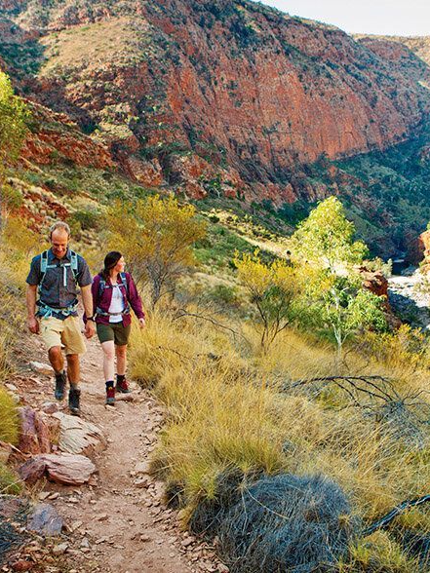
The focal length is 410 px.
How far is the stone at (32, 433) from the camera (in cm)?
305.9
